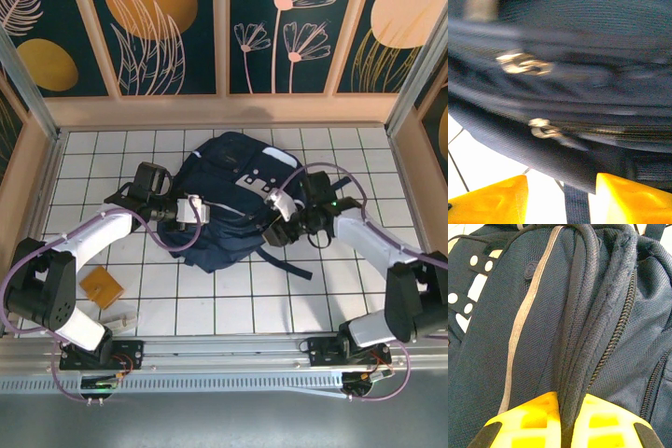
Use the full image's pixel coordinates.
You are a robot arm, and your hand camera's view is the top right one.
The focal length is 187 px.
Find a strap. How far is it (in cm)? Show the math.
Location: (576, 210)
Edges: (565, 206), (588, 203)
Span in pixels = √((588 - 565)² + (206 - 203)²) = 23 px
True span ≈ 2.4 cm
Depth = focal length × true span / span in pixels = 187 × 2.4 / 23 = 19.5 cm
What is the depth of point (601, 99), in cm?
9.1
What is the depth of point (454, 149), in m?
0.247
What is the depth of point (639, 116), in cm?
9.1
